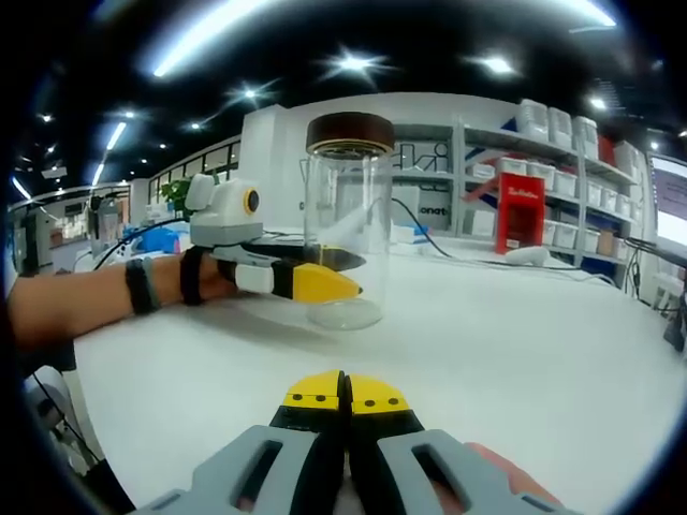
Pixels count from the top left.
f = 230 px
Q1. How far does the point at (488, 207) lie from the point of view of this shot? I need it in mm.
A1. 2233 millimetres

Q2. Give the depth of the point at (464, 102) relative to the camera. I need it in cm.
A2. 207.1 centimetres

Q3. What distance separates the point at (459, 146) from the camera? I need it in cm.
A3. 175.6 centimetres

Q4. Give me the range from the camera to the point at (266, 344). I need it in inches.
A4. 6.2 inches

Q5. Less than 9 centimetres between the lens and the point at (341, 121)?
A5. no

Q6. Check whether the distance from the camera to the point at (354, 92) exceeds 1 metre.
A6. yes

